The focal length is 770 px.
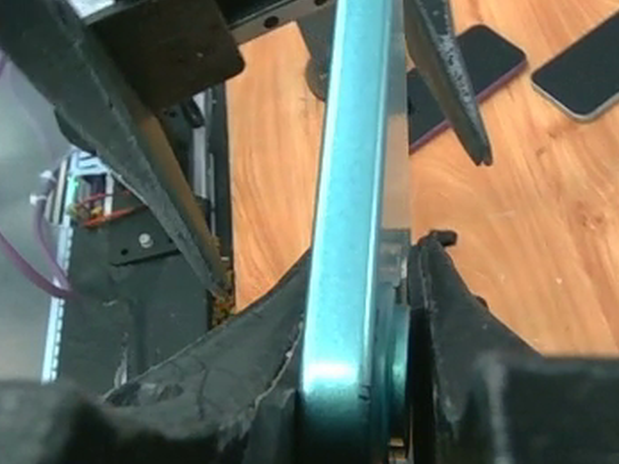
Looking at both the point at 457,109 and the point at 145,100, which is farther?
the point at 145,100

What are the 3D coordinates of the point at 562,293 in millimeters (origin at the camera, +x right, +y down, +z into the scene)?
(179, 43, 527)

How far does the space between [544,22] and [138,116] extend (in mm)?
532

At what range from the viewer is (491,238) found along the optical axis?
0.567m

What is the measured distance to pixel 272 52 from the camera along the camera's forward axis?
0.746 metres

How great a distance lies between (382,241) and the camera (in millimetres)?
89

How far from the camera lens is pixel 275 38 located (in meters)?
0.756

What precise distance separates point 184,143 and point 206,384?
0.630 meters

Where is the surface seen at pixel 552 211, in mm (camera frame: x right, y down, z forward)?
(184, -15, 562)

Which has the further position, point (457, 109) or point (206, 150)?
point (206, 150)

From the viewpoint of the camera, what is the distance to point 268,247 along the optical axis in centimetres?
62.3

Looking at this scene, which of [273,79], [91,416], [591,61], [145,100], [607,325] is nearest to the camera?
[91,416]

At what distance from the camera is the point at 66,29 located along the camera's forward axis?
0.212 metres

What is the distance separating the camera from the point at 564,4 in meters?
0.674

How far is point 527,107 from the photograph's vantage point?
62.2 centimetres

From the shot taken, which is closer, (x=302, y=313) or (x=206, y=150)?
(x=302, y=313)

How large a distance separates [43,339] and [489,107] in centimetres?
40.2

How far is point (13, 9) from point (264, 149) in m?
0.477

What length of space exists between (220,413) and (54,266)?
633 mm

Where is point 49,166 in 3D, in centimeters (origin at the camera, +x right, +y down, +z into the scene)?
(-23.7, -6.3, 74.2)

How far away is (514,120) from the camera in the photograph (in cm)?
61.7

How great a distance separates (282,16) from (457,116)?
0.261 ft

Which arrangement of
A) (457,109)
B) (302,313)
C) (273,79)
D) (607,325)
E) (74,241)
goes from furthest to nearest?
(273,79), (74,241), (607,325), (457,109), (302,313)
